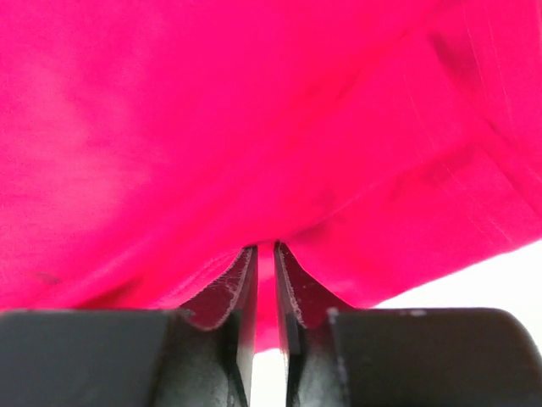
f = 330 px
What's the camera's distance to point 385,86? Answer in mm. 145
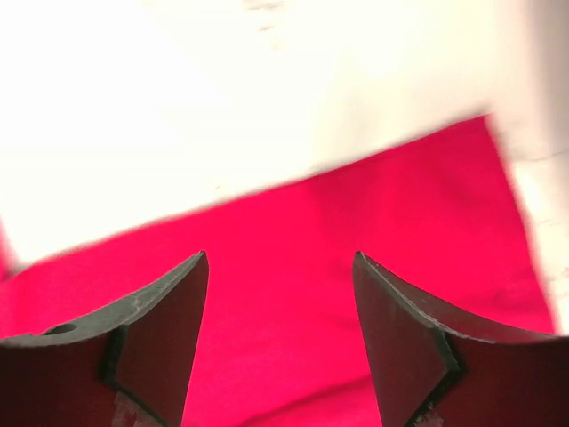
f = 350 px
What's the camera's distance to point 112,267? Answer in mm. 273
